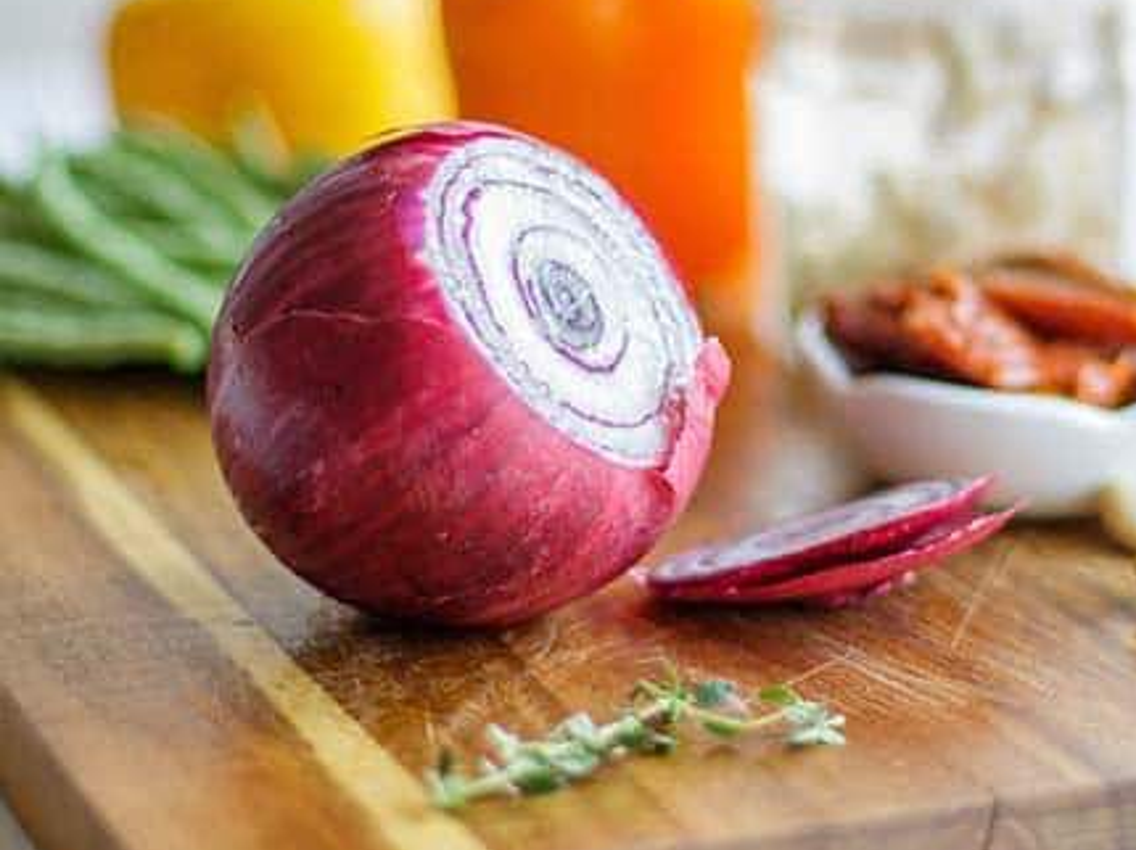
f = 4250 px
Report the depth value at the thyme sprig @ (x=632, y=735).
=> 26 in.
What's the distance from my viewpoint to the halved red onion @ (x=461, y=378)?
=> 27 in.
Need to know the nearer one: the orange bell pepper @ (x=619, y=43) or the white ceramic bowl @ (x=1039, y=428).
=> The white ceramic bowl.
If I'm looking through this camera, how far away is the glass jar @ (x=949, y=56)?
=> 36 in.
What is the depth value of pixel (x=1063, y=138)?
=> 36 in.
